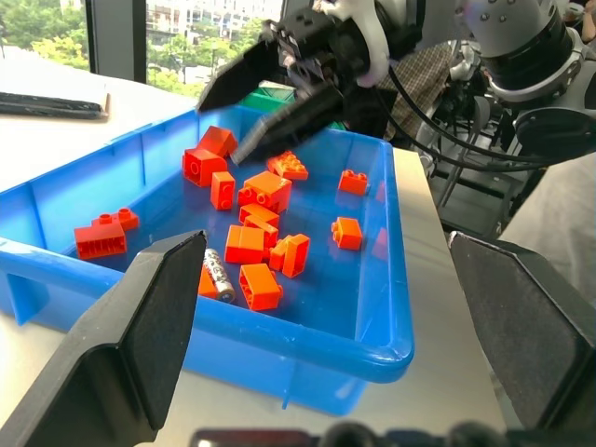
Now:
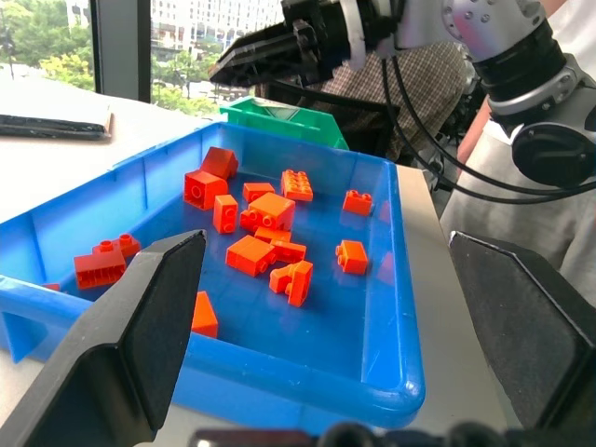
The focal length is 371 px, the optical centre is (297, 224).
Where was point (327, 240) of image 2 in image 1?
[323, 218]
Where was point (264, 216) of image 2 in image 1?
[258, 194]
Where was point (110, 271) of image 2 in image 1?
[110, 243]
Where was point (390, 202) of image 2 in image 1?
[386, 181]
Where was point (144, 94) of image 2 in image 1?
[140, 76]
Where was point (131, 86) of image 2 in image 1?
[127, 68]
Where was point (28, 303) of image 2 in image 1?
[32, 264]
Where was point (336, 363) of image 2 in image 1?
[331, 331]
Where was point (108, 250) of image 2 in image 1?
[107, 222]
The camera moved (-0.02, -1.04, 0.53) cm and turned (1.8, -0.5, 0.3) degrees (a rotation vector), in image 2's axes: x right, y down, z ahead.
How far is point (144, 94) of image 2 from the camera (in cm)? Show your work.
In image 1: (140, 76)
Lens distortion: small
Corrected for the turn = (140, 76) rotated by (-1.8, 0.5, -0.3) degrees = (145, 91)
Shift in y = 91 - 94 = -3 px, too small to triangulate
Estimated depth ≈ 94.2 cm
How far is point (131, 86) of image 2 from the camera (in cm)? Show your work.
In image 1: (127, 68)
Lens distortion: small
Corrected for the turn = (127, 68) rotated by (-1.8, 0.5, -0.3) degrees = (132, 83)
Shift in y = 83 - 86 = -3 px, too small to triangulate
Estimated depth ≈ 92.6 cm
